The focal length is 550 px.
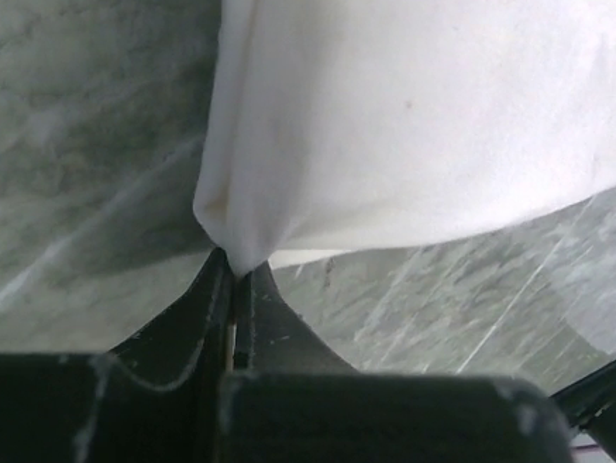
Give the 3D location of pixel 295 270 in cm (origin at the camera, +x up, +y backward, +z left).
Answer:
(-1.3, -18.3, 0.4)

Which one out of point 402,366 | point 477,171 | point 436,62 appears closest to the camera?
point 436,62

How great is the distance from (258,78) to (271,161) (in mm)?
23

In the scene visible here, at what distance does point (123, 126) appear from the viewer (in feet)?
0.386

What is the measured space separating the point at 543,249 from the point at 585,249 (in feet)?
0.148

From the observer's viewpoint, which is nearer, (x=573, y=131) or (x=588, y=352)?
(x=573, y=131)

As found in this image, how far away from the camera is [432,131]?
16.1 cm

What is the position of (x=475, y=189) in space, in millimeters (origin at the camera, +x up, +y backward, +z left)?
(14, -184, -54)

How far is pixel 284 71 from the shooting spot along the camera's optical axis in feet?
0.415

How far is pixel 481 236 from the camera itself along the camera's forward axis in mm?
235

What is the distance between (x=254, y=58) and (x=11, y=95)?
5.1cm

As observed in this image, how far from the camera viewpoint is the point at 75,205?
12.4 cm

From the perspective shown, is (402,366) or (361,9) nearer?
(361,9)

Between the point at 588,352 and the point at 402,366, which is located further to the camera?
the point at 588,352

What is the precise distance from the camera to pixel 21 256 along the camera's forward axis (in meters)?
0.125

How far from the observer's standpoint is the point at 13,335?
13.9cm

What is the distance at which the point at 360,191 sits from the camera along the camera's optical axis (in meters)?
0.161

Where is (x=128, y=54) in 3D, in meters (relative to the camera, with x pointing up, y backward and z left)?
(0.036, -0.108, 0.037)

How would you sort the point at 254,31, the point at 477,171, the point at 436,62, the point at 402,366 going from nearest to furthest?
the point at 254,31 < the point at 436,62 < the point at 477,171 < the point at 402,366

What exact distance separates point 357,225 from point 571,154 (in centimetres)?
9.0

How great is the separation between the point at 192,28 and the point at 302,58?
0.090 feet

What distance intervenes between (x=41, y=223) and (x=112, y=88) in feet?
0.120

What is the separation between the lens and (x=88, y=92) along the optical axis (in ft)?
0.356
